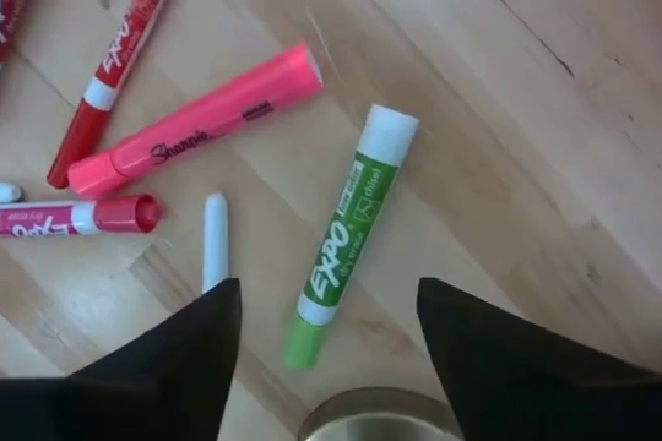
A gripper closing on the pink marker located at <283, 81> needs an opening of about 16 millimetres.
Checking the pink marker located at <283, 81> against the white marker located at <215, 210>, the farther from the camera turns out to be the white marker.
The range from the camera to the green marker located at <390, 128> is 141 millimetres.
